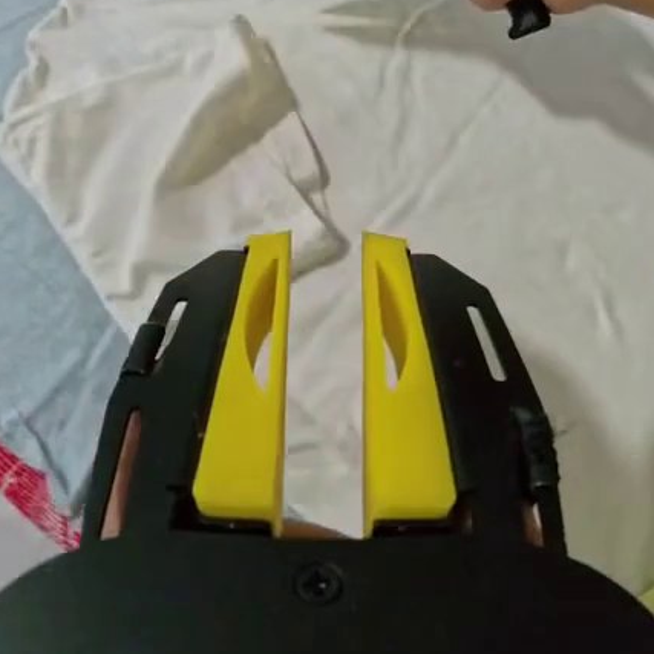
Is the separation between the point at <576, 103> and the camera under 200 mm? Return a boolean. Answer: False
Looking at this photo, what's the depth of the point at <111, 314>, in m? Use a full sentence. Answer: Along the camera's viewing axis, the point at <111, 314> is 0.364 m out.
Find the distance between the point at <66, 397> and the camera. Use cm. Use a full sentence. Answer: The point at <66, 397> is at a depth of 35.5 cm.
